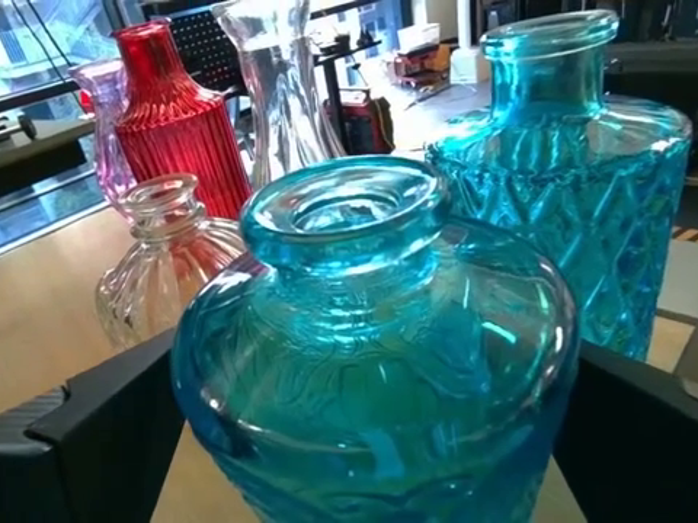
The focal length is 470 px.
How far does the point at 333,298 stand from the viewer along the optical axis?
75 millimetres

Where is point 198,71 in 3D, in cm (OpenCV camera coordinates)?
(-67.9, -85.4, 207.5)

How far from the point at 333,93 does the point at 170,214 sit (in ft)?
10.458

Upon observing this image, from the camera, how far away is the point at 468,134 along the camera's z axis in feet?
0.424

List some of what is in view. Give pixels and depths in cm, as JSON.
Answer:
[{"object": "round teal vase", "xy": [374, 334], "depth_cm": 7.3}]

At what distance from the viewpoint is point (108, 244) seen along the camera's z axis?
318 mm

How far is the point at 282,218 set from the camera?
76 mm

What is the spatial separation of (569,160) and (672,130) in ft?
0.082

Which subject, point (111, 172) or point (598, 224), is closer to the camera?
point (598, 224)

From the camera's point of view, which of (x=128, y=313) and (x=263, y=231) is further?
(x=128, y=313)

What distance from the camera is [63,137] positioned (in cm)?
75.9

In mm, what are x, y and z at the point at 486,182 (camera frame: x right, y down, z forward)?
(33, -19, 118)

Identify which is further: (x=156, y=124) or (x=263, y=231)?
(x=156, y=124)

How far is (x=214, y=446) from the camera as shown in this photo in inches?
2.85

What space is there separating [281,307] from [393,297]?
1.9 cm

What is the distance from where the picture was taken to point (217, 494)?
14.1 centimetres

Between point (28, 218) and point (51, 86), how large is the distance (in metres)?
0.902

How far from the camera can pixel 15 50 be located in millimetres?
2951
